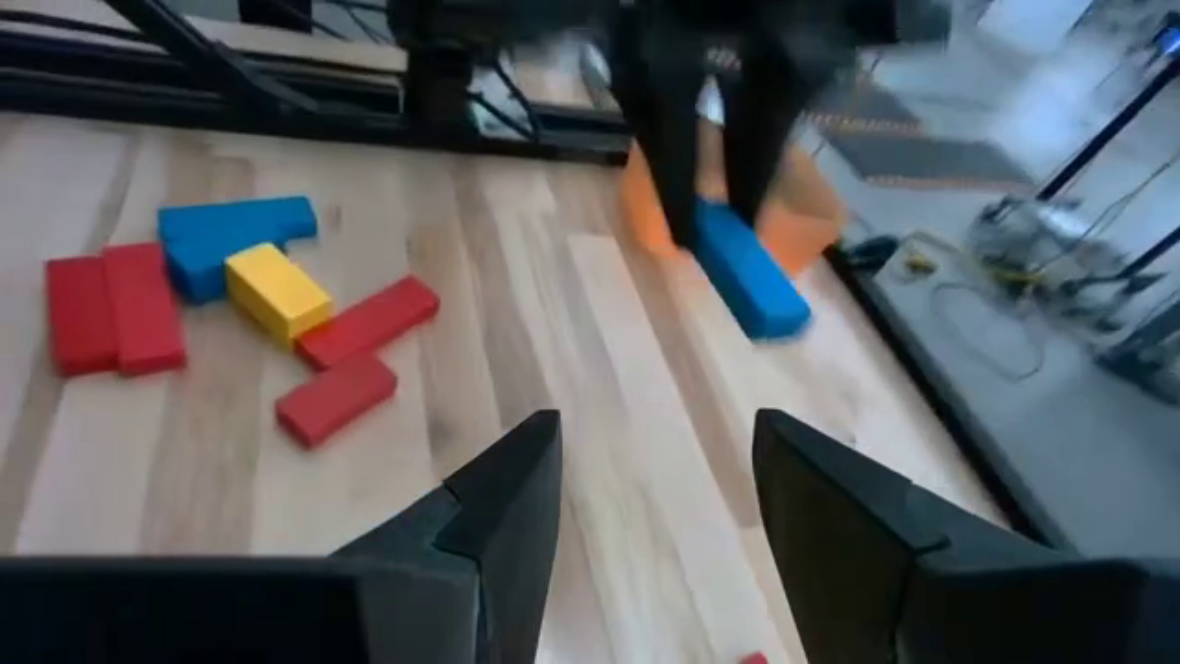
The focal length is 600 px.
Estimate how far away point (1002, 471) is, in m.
0.449
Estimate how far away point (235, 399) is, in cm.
32.6
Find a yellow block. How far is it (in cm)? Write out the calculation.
Pixel: (284, 301)
Endpoints: (253, 316), (298, 267)
Span in the image = sqrt((298 - 253)^2 + (316 - 267)^2) = 67 px
True span ≈ 3.9 cm
Depth = focal length * true span / span in the image = 600 * 3.9 / 67 = 34.9 cm
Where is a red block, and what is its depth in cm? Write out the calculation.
Pixel: (395, 310)
Endpoints: (306, 359), (432, 290)
Span in the image = sqrt((432 - 306)^2 + (359 - 290)^2) = 144 px
True span ≈ 9.1 cm
Depth = focal length * true span / span in the image = 600 * 9.1 / 144 = 37.9 cm
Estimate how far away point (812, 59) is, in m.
0.228
